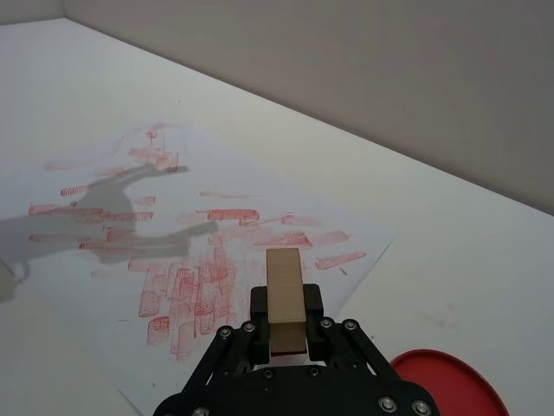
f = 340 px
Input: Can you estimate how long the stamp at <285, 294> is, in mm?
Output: Maybe 50 mm.
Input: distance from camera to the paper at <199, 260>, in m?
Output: 0.247 m, roughly.
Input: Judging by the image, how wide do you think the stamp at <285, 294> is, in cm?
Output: I'd say 1.7 cm.
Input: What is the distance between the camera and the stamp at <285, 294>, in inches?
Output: 6.2 in or so.
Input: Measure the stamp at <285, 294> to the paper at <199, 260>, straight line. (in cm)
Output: Straight line: 10.7 cm.
